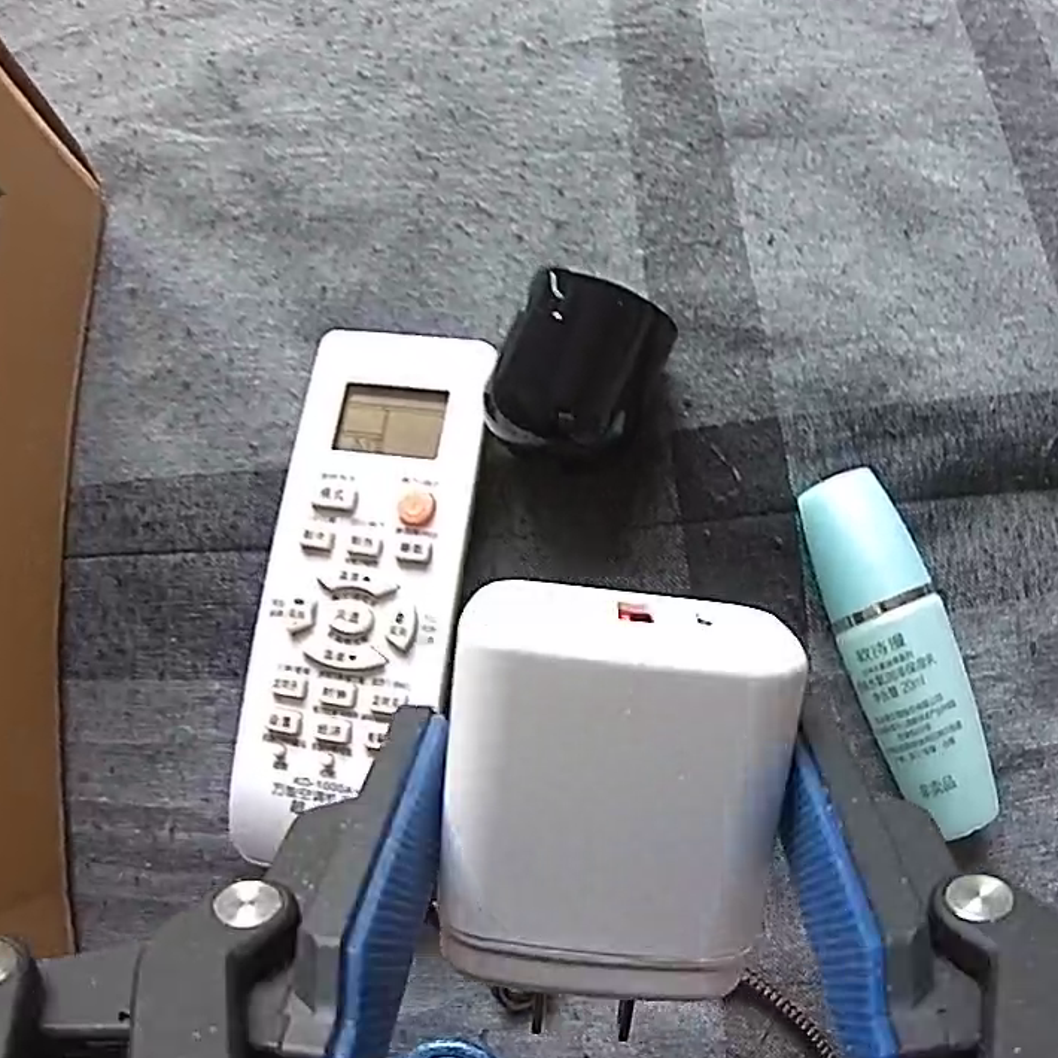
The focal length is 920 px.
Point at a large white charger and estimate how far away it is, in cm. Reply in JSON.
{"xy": [616, 781], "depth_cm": 9.8}
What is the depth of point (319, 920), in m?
0.072
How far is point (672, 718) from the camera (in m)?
0.098
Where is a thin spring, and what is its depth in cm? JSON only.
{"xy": [805, 1031], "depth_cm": 18.5}
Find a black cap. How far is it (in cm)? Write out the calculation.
Location: (580, 358)
Opposite edges: (541, 455), (613, 283)
Size in pixels = √((613 - 541)² + (455 - 283)²) = 186 px
Real size ≈ 4.2 cm
Depth = focal length × real size / size in pixels = 920 × 4.2 / 186 = 20.8 cm
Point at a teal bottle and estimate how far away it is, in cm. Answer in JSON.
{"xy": [899, 647], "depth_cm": 19.2}
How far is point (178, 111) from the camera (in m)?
0.256
